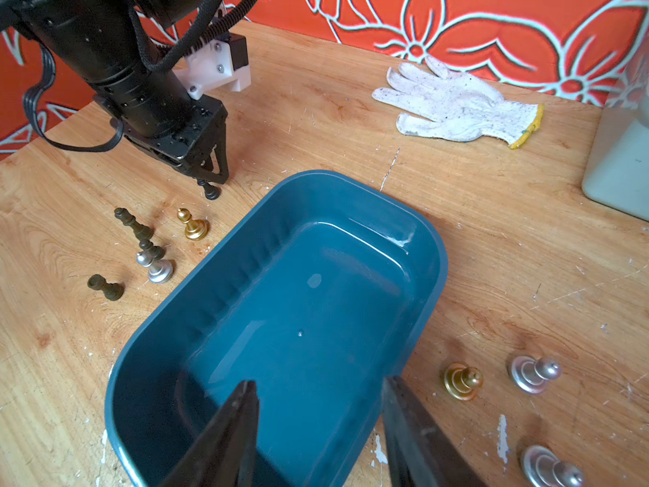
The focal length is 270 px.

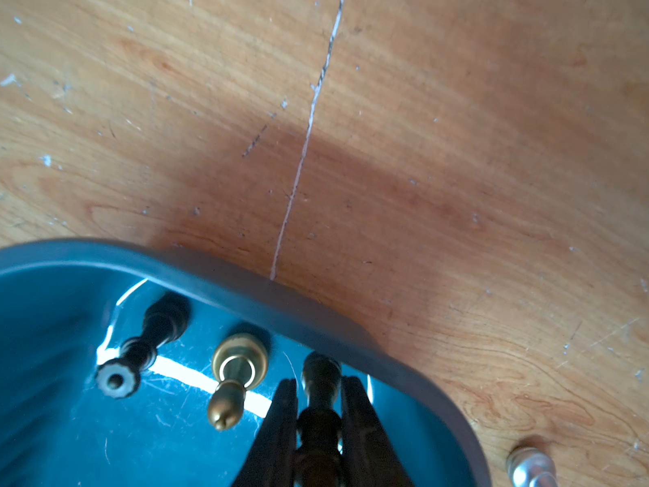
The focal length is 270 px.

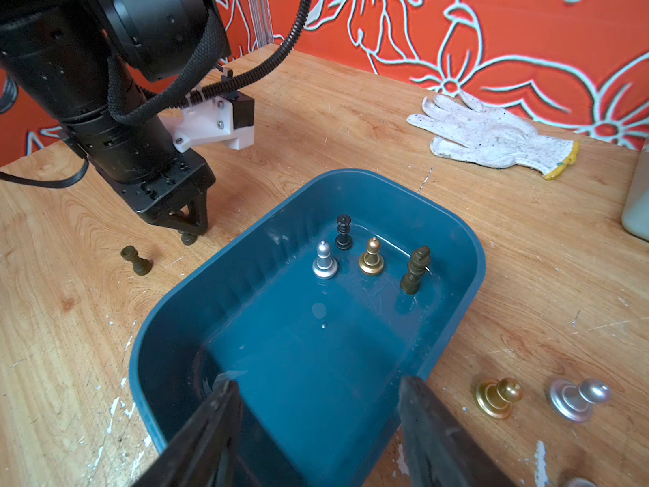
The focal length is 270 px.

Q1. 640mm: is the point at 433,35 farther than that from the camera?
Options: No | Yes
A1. No

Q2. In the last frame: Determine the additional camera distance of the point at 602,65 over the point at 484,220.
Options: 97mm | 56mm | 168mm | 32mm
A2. 56mm

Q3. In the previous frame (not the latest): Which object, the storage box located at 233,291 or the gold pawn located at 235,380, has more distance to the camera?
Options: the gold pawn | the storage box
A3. the gold pawn

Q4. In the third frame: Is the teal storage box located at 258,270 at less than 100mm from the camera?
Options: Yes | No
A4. No

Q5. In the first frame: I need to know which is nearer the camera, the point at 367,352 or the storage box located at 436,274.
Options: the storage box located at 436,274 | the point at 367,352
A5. the storage box located at 436,274

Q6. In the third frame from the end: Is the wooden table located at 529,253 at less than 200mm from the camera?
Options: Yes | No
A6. No

